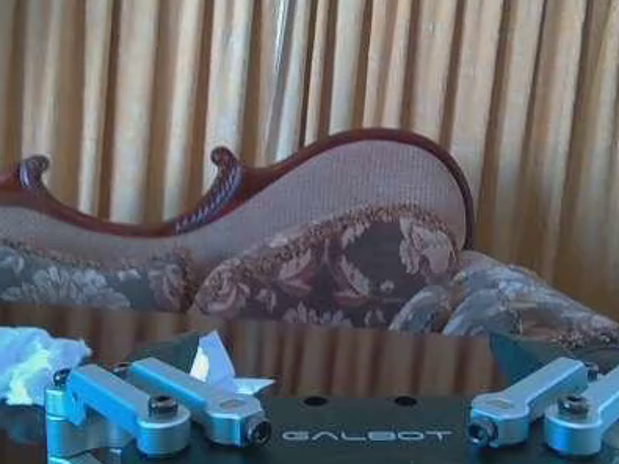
farther object (the point at 387,55 | the point at 448,240): the point at 387,55
the point at 201,273 distance from viewpoint: 1.77 m
depth of the point at 72,265: 1.68 m
the point at 583,41 vs the point at 154,256 nearer: the point at 154,256
measured depth of the point at 456,246: 1.74 m
